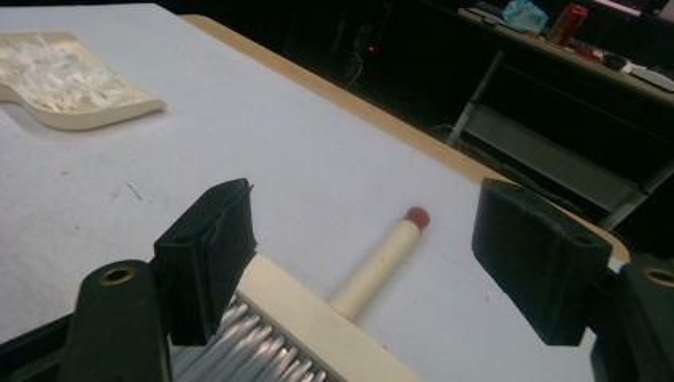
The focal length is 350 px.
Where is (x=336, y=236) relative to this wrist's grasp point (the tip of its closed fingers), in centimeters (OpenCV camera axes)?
(-0.9, 3.2, 17.7)

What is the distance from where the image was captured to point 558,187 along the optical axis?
5.333 ft

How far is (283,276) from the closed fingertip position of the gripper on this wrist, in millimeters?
122

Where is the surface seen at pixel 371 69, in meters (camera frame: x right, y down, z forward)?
(0.201, -0.704, 2.006)

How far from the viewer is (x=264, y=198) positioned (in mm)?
301

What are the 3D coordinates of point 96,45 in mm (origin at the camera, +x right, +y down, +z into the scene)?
(-299, -180, 426)

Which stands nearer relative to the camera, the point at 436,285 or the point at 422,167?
the point at 436,285

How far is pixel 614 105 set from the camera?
49.61 inches

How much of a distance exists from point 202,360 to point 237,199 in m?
0.13

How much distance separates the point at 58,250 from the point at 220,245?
20.6 centimetres

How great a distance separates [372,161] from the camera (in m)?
0.39

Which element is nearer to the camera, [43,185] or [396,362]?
[396,362]

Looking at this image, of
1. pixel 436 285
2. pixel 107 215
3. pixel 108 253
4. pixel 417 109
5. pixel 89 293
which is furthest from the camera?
pixel 417 109

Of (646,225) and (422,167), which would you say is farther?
(646,225)

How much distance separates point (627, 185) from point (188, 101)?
162.7 cm

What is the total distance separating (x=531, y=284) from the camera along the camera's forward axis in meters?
0.08

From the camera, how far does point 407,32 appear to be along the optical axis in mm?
1761

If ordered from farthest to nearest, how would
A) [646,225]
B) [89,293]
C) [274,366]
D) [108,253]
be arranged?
1. [646,225]
2. [108,253]
3. [274,366]
4. [89,293]

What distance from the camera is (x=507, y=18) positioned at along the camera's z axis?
3.685ft

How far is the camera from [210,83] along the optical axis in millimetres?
430

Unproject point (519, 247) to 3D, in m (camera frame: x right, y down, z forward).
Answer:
(0.043, 0.013, 0.081)

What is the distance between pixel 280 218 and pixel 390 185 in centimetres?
13.3

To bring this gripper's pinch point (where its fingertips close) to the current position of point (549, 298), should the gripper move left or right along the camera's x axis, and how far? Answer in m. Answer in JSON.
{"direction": "right", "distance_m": 0.036}

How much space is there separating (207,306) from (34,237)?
0.22 m

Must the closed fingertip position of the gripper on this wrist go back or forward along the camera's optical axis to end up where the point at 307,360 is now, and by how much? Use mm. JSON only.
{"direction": "forward", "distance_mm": 75}

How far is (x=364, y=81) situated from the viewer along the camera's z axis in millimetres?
2033

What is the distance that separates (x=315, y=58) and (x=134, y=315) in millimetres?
1621
